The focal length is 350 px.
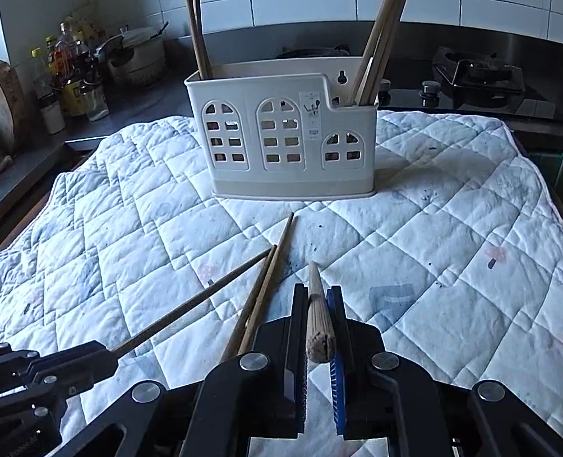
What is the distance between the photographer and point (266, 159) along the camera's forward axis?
0.36 meters

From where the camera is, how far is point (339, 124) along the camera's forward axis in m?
0.32

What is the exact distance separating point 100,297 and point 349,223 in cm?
26.1

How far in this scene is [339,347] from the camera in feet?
0.29

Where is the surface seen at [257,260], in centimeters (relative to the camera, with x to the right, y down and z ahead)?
(-2.2, 3.0, 31.7)

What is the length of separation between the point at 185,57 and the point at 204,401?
3.907 feet

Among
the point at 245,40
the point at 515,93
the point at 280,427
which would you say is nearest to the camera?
the point at 280,427

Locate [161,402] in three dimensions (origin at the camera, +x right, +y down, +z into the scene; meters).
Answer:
(-0.028, 0.039, 0.067)

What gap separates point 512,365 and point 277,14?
3.547 ft

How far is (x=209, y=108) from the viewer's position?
334 mm

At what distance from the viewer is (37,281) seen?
1.086ft

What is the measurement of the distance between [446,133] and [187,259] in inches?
15.85

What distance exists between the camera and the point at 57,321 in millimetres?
283

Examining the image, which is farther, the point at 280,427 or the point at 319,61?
the point at 319,61

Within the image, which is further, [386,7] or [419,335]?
[419,335]

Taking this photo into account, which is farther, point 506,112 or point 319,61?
point 506,112

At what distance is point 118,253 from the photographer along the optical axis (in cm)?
34.8

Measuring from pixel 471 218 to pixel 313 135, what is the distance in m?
0.19

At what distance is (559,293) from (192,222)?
377 millimetres

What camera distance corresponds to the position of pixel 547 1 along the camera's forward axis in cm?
66.6

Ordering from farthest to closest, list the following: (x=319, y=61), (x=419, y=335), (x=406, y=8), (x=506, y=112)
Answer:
1. (x=406, y=8)
2. (x=506, y=112)
3. (x=319, y=61)
4. (x=419, y=335)

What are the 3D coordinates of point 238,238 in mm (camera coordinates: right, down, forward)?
(-43, 10, 347)

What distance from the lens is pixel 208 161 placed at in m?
0.38
